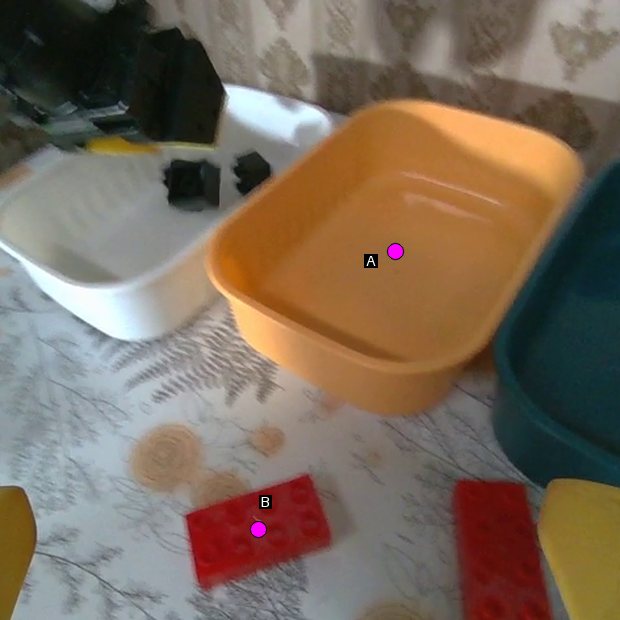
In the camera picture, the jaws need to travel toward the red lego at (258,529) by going down.
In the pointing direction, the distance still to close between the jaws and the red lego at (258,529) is 10.1 centimeters.
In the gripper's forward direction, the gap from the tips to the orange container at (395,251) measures 28.8 centimeters.
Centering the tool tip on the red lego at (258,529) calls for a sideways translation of 1.1 centimeters left.
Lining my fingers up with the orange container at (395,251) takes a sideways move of 8.5 centimeters right.
